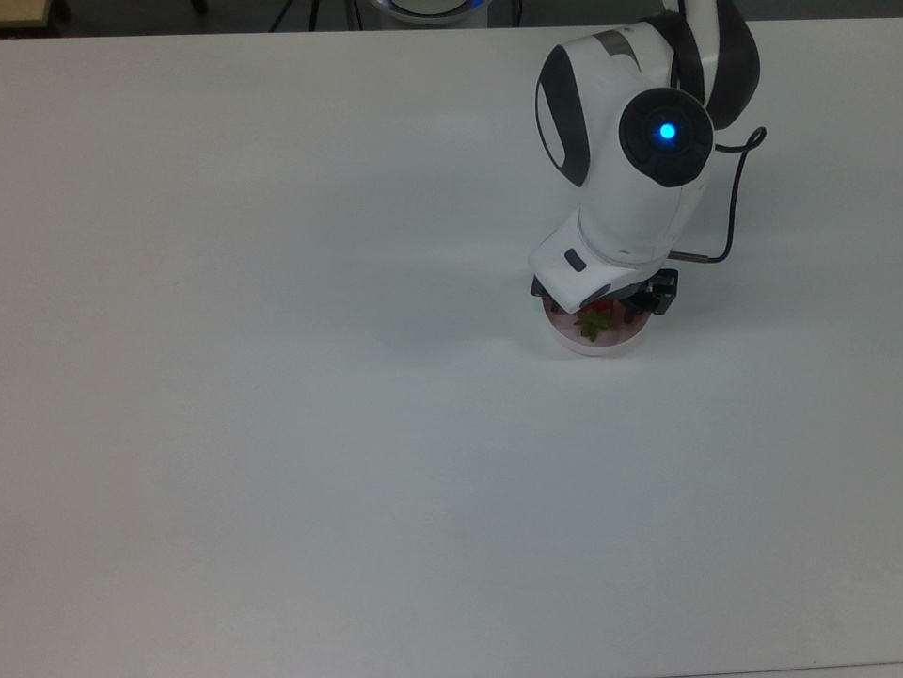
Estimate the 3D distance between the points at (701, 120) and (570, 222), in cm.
15.7
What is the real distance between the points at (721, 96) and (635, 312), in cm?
26.9
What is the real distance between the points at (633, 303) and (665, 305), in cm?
3.3
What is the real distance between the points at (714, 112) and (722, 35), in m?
0.059
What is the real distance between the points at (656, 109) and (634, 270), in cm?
15.6
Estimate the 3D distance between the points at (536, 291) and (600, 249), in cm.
17.6
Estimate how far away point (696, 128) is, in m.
0.592
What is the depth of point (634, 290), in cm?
78.2
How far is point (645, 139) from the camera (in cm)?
58.7
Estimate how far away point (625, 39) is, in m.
0.653
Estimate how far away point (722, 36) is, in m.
0.654
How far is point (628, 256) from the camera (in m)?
0.689
